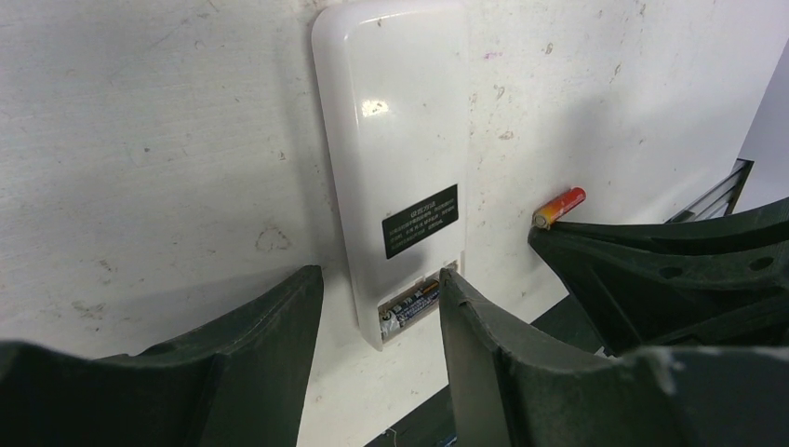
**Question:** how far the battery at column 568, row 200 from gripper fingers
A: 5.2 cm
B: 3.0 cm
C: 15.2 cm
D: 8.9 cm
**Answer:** C

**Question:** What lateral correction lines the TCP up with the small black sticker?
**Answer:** 2.0 cm to the right

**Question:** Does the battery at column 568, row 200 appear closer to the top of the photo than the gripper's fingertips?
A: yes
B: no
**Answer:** A

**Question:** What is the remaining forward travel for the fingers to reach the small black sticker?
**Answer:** 2.0 cm

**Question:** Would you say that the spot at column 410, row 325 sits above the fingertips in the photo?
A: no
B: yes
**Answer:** A

